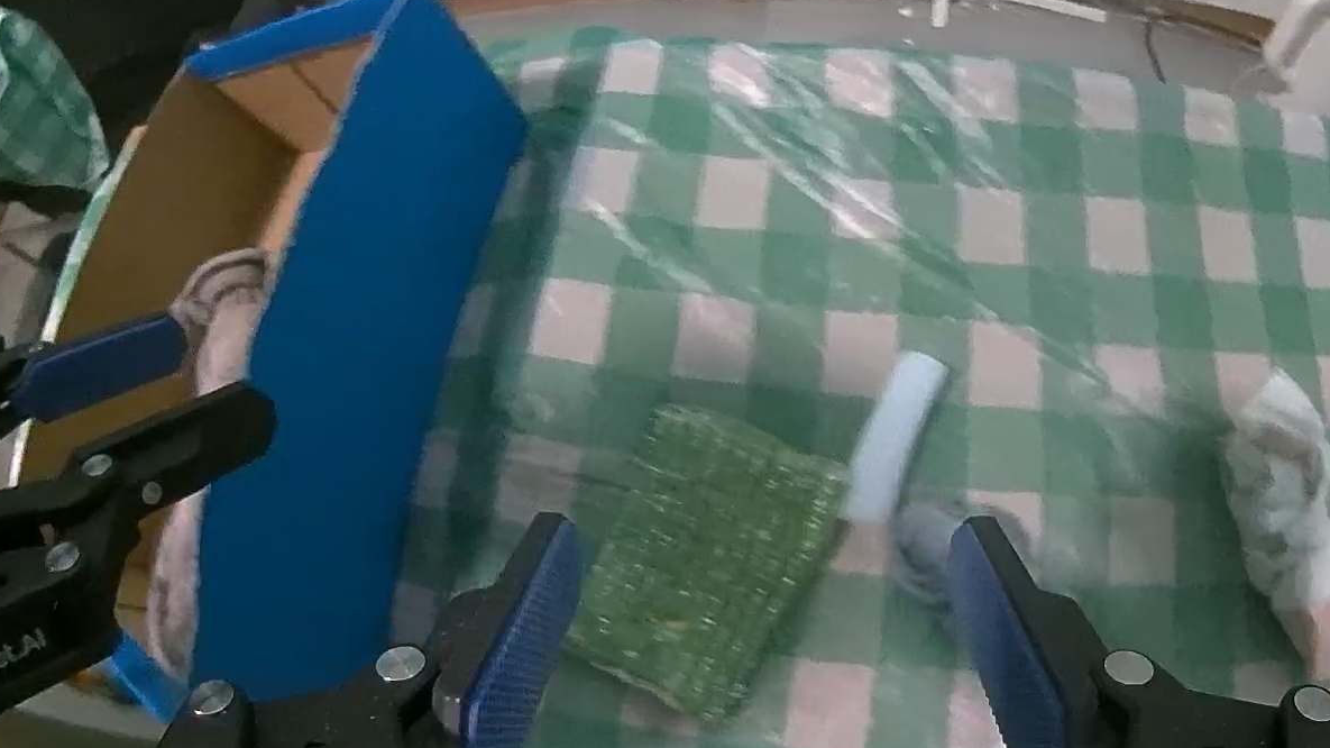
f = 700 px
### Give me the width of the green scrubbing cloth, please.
3.0 in

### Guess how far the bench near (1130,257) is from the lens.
10.7 in

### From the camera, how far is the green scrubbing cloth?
9.4 in

